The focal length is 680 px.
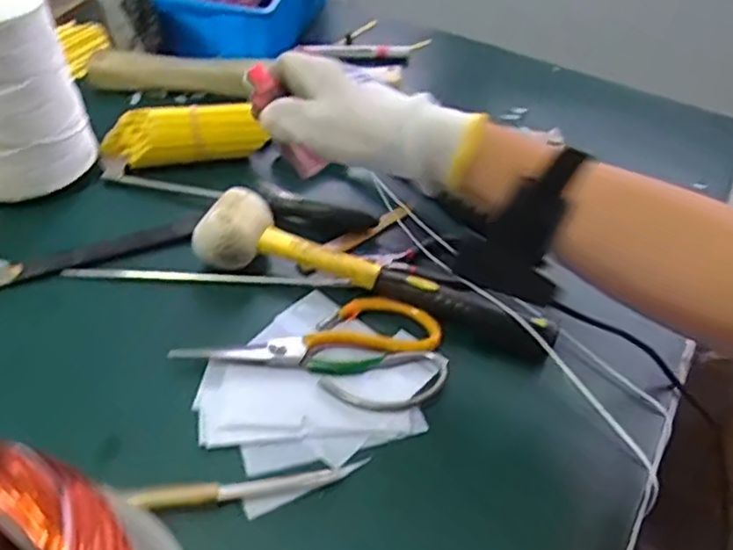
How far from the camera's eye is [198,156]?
62.9cm

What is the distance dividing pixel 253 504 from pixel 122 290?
202 mm

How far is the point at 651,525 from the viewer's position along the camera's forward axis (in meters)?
1.181

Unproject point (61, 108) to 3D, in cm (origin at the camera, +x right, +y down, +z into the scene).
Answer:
(-25.6, -14.0, 56.7)

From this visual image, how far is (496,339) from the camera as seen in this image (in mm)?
500

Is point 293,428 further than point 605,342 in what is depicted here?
No

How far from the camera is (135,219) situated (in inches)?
22.95

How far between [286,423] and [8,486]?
0.823 ft

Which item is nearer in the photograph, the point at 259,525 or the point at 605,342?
the point at 259,525

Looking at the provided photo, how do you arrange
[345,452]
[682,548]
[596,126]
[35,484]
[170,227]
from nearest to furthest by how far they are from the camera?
1. [35,484]
2. [345,452]
3. [170,227]
4. [596,126]
5. [682,548]

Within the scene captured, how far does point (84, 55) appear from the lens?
2.496ft

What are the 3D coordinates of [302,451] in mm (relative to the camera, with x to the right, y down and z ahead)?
(-40, 112, 429)

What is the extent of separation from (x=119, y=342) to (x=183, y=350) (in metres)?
0.044

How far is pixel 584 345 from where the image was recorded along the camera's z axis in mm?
505

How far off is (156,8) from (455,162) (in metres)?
0.479

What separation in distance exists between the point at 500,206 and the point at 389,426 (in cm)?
16.0

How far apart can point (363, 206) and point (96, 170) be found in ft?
0.820

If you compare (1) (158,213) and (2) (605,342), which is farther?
(1) (158,213)

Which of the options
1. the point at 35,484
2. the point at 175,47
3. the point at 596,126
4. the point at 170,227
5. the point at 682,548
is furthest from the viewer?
the point at 682,548

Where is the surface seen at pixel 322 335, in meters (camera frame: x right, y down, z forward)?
(-0.032, 0.043, 0.486)

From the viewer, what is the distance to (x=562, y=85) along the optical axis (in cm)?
86.4

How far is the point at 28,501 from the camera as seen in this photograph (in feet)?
0.638

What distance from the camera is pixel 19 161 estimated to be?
1.837 ft
